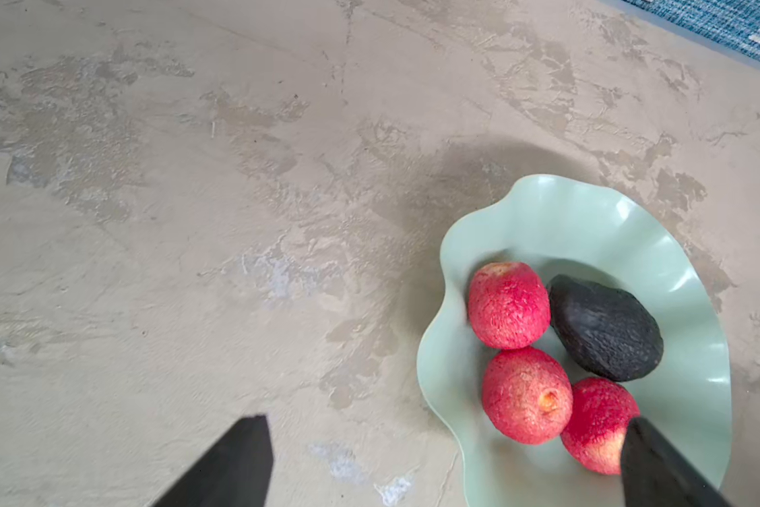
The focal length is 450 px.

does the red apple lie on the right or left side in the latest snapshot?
Right.
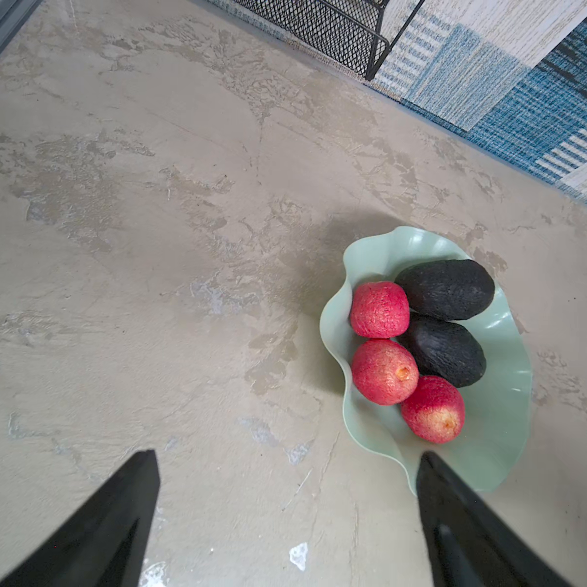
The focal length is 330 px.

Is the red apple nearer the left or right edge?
Right.
